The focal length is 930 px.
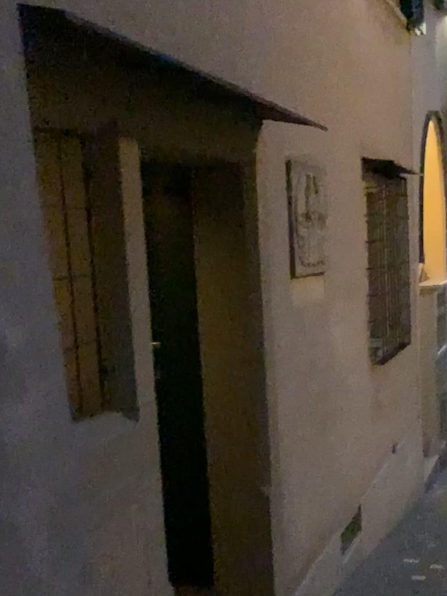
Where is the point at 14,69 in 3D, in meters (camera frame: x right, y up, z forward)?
(-0.36, 0.39, 1.63)

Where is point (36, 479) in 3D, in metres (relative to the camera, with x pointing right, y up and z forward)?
(-0.31, -0.30, 1.53)

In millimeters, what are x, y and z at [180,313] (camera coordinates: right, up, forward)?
(-200, -73, 4344)

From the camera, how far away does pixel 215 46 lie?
3808 mm

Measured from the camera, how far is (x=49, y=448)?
1590mm

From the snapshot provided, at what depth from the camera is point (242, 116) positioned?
149 inches

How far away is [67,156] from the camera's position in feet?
9.16

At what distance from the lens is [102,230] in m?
2.84

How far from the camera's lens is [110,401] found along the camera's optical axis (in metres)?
2.81

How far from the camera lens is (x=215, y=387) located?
167 inches

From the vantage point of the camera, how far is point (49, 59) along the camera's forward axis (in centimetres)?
247

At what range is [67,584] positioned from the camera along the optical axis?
1.63 m
